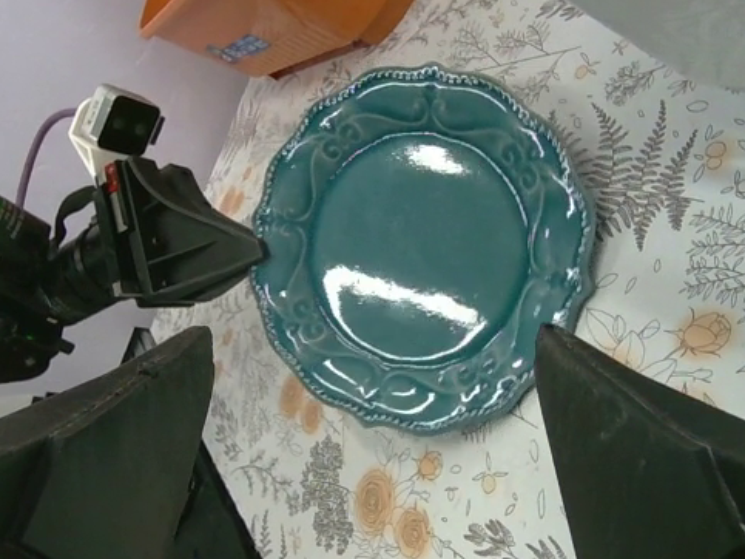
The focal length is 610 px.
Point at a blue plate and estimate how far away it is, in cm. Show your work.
Pixel: (426, 226)
Edge pixels: (315, 392), (521, 107)
Apparent span = sqrt((521 - 315)^2 + (392 - 107)^2) = 352 px
True span ≈ 20.1 cm
Depth = focal length * true span / apparent span = 610 * 20.1 / 352 = 34.8 cm
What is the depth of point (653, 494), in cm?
8.4
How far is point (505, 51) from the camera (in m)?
0.414
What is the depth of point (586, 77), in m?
0.346
